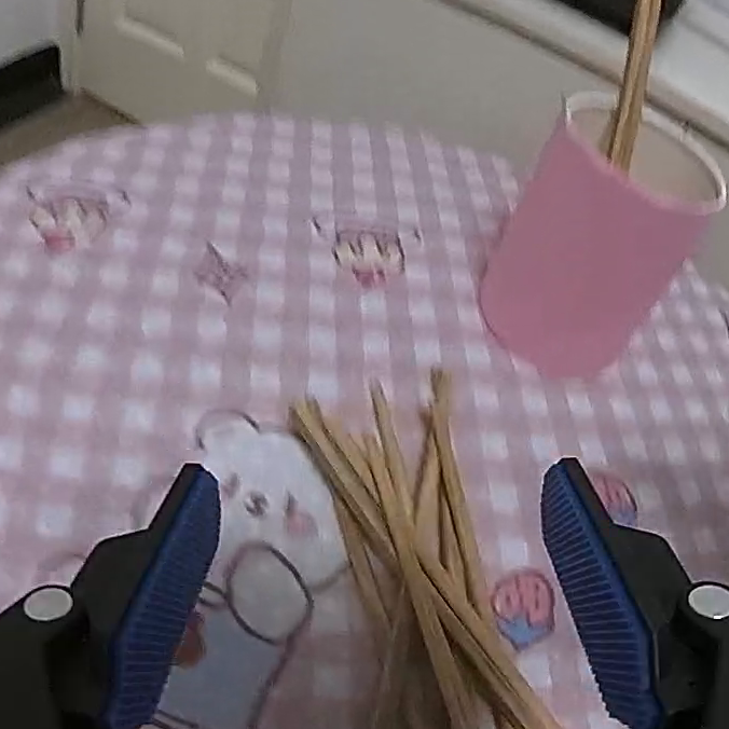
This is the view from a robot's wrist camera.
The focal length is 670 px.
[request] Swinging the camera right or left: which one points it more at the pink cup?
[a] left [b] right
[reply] b
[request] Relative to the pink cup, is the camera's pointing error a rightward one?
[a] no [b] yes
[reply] a
